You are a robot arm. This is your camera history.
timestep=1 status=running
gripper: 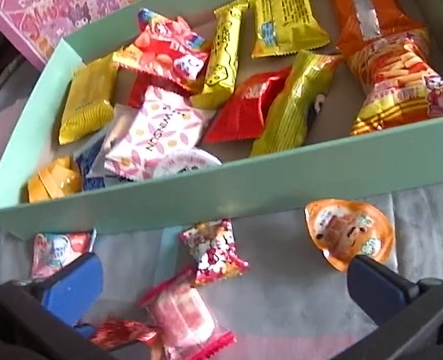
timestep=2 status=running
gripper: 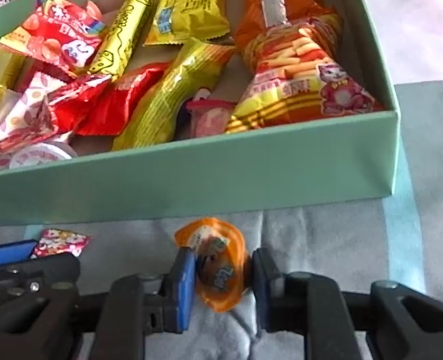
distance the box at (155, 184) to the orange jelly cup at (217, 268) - 5.4 centimetres.
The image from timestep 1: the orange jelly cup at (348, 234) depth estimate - 19.9 centimetres.
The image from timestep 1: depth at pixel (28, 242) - 34.2 centimetres.
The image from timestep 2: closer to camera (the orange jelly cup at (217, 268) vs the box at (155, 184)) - The orange jelly cup.
